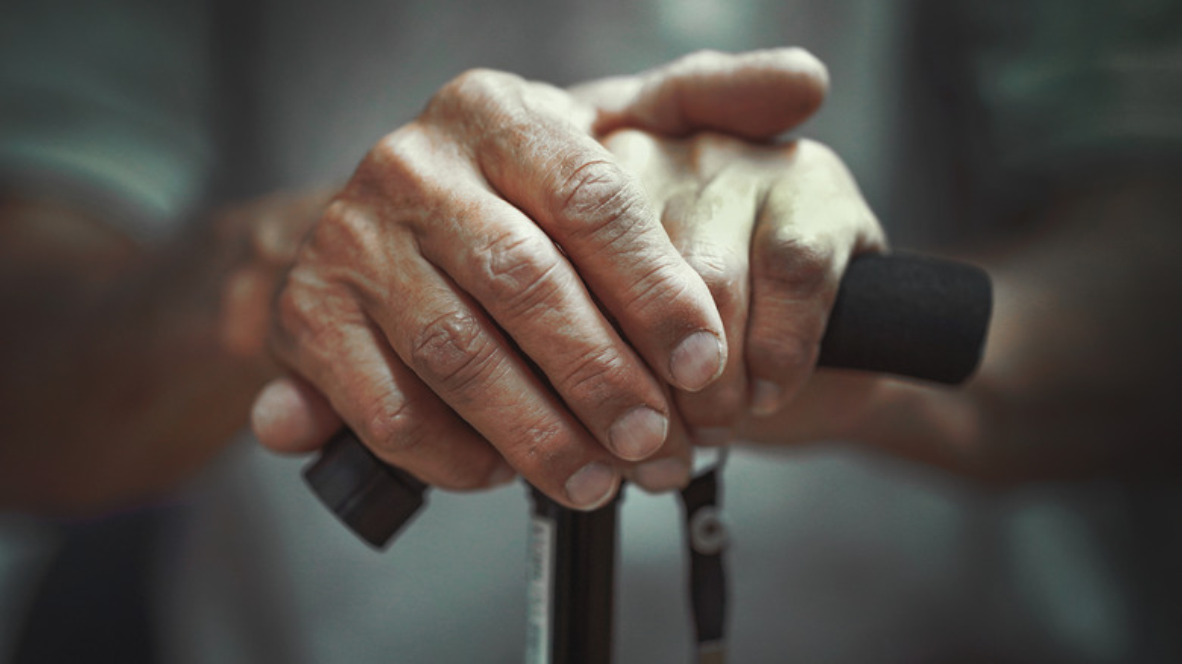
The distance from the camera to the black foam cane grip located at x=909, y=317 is 9.6 inches.
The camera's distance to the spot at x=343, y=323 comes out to 10.5 inches.
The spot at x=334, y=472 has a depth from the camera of 10.1 inches.
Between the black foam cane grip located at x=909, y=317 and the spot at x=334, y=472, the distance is 5.9 inches.
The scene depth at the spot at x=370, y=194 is 10.6 inches.
